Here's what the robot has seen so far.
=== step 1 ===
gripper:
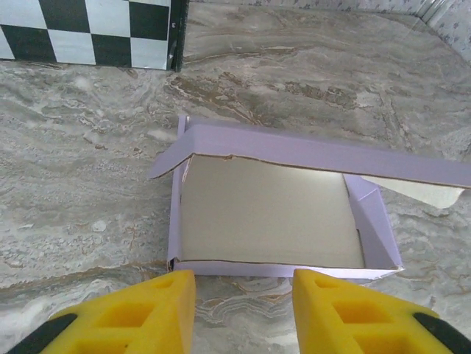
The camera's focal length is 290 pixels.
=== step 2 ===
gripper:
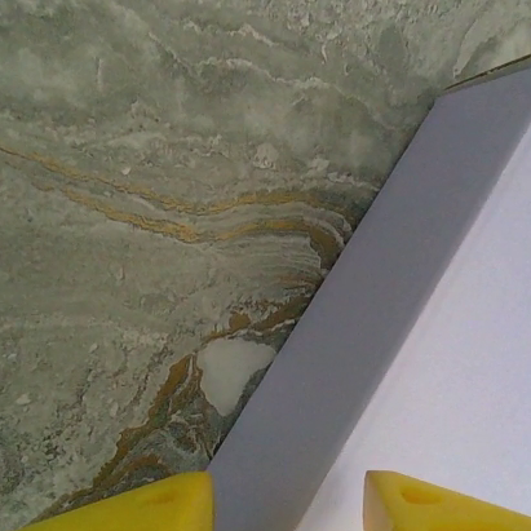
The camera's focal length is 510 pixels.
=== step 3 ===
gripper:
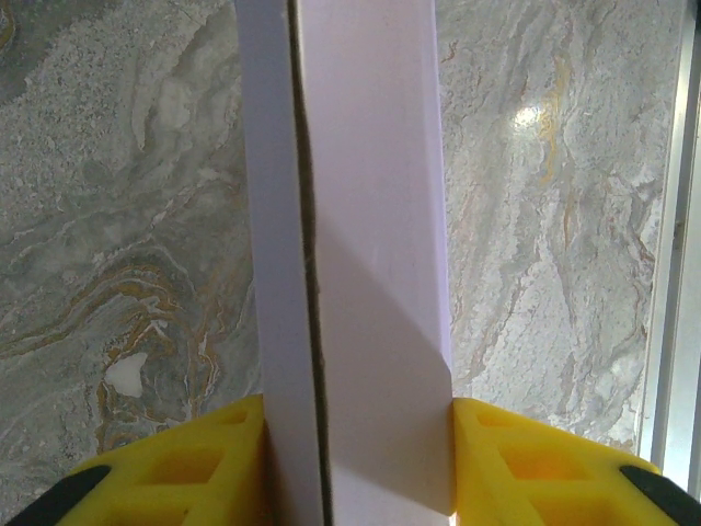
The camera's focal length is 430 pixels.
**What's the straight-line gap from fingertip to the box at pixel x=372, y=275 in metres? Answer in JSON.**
{"estimate_m": 0.037}

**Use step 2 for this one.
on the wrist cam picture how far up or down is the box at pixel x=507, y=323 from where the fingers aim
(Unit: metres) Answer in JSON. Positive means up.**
{"up_m": 0.020}

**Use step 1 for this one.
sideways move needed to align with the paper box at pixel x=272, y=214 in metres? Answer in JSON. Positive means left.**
{"left_m": -0.031}

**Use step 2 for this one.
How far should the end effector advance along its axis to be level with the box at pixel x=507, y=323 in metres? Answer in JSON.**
{"estimate_m": 0.034}

